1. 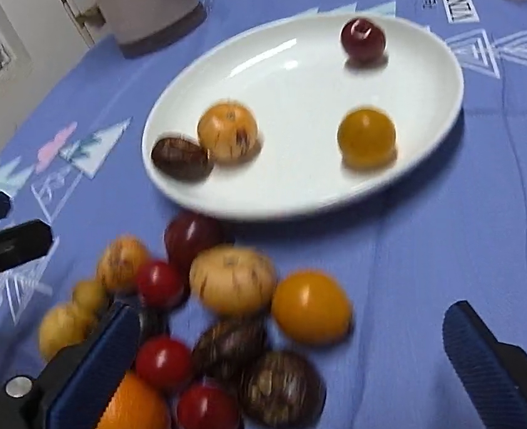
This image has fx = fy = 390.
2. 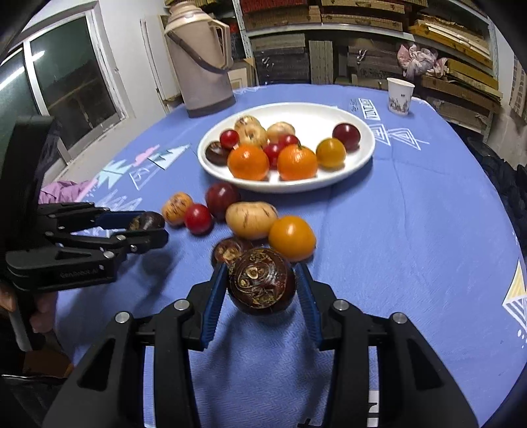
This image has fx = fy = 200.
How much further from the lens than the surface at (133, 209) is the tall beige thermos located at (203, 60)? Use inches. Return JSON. {"result_in": 4.5}
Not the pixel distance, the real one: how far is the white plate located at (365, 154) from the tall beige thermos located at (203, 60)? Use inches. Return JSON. {"result_in": 18.2}
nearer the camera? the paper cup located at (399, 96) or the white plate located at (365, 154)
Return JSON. {"result": "white plate"}
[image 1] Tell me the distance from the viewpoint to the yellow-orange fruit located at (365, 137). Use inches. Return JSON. {"result_in": 8.8}
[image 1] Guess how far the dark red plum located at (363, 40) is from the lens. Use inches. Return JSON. {"result_in": 11.8}
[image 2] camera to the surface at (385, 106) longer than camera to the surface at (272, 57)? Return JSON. {"result": false}
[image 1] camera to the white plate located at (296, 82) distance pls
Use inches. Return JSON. {"result_in": 13.2}
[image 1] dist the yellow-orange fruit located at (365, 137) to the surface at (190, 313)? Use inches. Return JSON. {"result_in": 5.9}
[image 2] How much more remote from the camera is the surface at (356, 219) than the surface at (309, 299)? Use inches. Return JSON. {"result_in": 4.2}
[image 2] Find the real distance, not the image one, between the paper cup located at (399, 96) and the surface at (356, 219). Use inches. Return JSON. {"result_in": 15.2}
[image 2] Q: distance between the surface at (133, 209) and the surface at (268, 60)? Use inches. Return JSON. {"result_in": 56.4}
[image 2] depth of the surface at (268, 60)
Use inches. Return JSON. {"result_in": 44.8}
